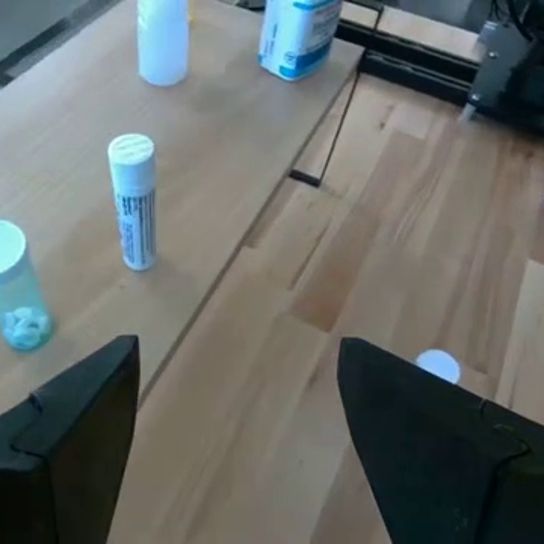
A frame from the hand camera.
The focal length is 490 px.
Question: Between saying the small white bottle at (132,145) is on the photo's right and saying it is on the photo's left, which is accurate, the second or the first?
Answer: the second

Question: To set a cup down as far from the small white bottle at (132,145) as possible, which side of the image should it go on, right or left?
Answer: right

